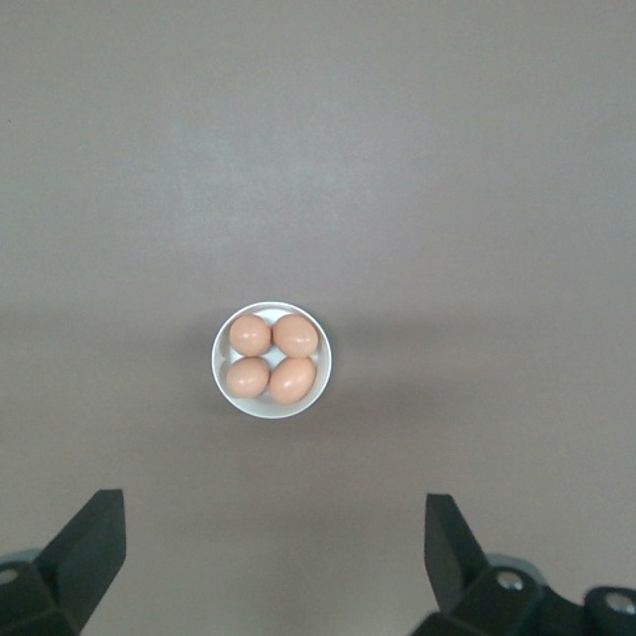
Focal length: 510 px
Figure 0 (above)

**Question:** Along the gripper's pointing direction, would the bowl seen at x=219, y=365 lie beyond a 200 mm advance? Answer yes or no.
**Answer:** Yes.

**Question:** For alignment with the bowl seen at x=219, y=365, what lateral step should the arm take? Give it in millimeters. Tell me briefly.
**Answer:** It's 81 mm left.

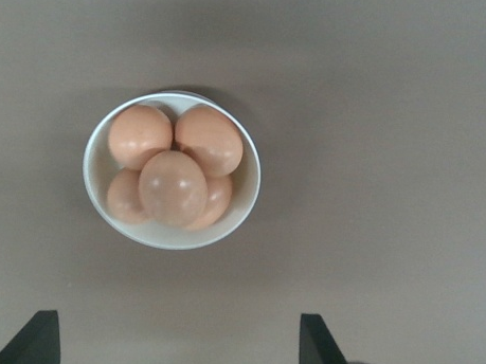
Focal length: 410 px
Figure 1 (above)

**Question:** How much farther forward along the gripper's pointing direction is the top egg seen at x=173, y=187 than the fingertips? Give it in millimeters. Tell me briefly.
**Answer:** The top egg seen at x=173, y=187: 95 mm.

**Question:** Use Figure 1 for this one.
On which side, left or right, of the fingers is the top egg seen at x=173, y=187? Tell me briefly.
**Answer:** From what I can see, left.

